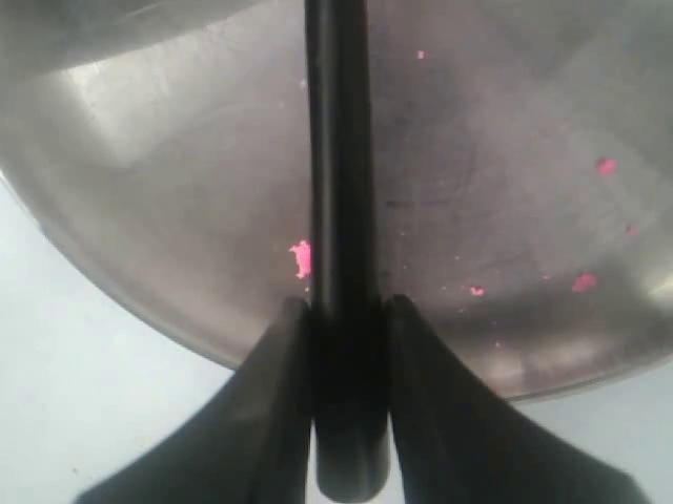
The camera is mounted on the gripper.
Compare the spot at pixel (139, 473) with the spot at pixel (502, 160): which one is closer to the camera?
The spot at pixel (139, 473).
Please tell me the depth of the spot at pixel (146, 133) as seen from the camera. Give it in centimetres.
15.0 cm.
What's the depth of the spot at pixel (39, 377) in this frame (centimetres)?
18.4 cm.
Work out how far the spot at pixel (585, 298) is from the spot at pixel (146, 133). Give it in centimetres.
13.1 cm.
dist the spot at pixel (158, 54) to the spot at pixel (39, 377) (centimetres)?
12.1 cm.
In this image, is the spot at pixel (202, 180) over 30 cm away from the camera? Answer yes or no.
No.
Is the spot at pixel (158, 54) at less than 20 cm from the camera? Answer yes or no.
Yes.
